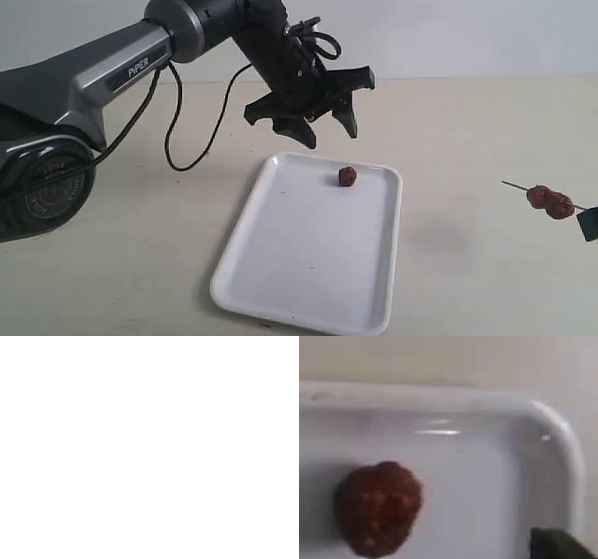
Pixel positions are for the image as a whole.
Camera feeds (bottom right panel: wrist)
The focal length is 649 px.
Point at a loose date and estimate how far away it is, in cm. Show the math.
Pixel: (380, 508)
Endpoints: (378, 463), (378, 558)
Size in the image = 558 - 463 = 95 px
Actual size ~ 2.6 cm
Distance from the camera = focal length * actual size / size in the image = 649 * 2.6 / 95 = 17.8 cm
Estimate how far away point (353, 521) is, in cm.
17.3
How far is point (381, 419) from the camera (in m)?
0.190
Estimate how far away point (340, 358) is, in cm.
18.5
